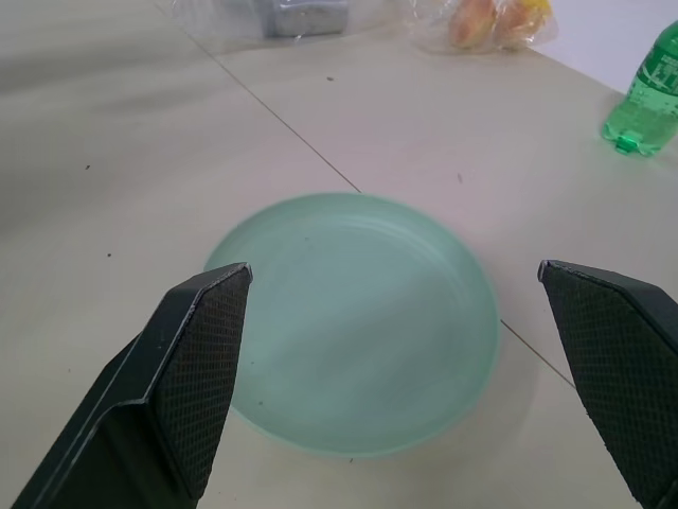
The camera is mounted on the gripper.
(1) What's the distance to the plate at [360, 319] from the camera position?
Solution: 277 mm.
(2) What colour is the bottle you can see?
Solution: Green
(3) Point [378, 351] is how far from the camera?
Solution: 262 mm.
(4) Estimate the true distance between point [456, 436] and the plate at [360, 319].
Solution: 89 mm.
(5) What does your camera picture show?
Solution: It shows an empty round plate on a pale tabletop between two black gripper fingers, with a few other items near the top edge.
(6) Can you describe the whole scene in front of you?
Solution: A pale green plate sits empty on a light-coloured surface with a thin dark line running across it and some small dark specks. My two black, textured gripper fingers are on either side of the plate. Toward the top are a greyish item in clear plastic, a clear bag with reddish-orange round items, and a green bottle at the right.
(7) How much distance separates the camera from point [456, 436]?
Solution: 238 mm.
